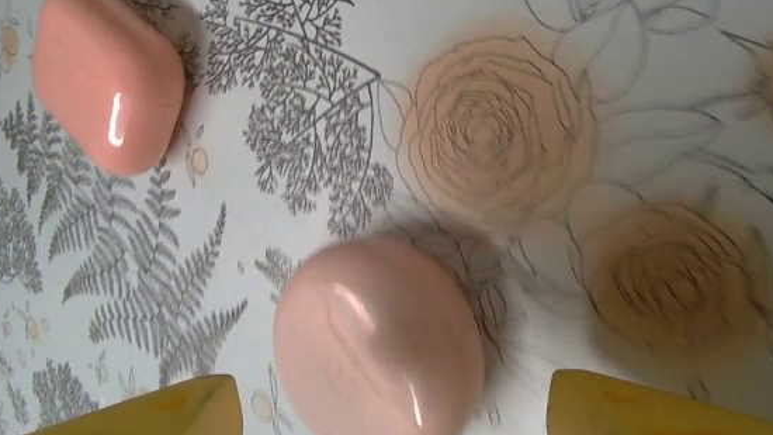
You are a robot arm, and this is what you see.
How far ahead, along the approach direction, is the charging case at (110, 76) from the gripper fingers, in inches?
About 3.0 inches
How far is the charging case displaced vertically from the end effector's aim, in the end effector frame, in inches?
Up by 1.5 inches
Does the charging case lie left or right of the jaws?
Left
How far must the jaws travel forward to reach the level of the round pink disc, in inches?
About 0.5 inches
